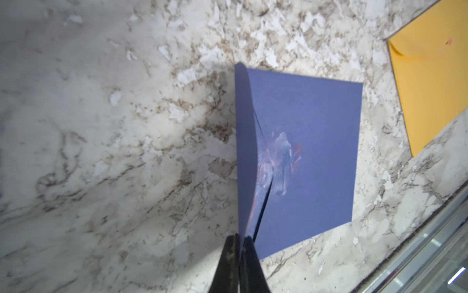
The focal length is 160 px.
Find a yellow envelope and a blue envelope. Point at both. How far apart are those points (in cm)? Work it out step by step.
Yellow envelope: pixel (428, 47), depth ~ 14.5 cm
Blue envelope: pixel (298, 115), depth ~ 11.1 cm
Gap across the image ~ 14.4 cm
Depth gap = 14.5 - 11.1 = 3.4 cm
Total distance = sqrt(gap across the image**2 + depth gap**2) = sqrt(14.4**2 + 3.4**2) = 14.8 cm
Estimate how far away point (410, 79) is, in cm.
14.4
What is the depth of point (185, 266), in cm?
10.3
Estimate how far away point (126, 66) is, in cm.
8.1
